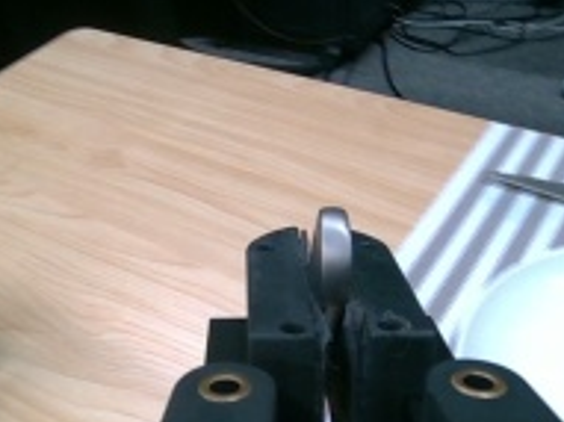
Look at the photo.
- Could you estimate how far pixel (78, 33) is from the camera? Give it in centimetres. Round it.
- 74 centimetres
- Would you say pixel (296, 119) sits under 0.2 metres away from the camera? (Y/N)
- N
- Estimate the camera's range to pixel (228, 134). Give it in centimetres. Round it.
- 55 centimetres
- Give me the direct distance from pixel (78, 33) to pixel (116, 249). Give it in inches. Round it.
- 15 inches
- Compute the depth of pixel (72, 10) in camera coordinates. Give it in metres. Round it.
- 1.65 metres
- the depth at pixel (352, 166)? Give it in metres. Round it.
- 0.50 metres
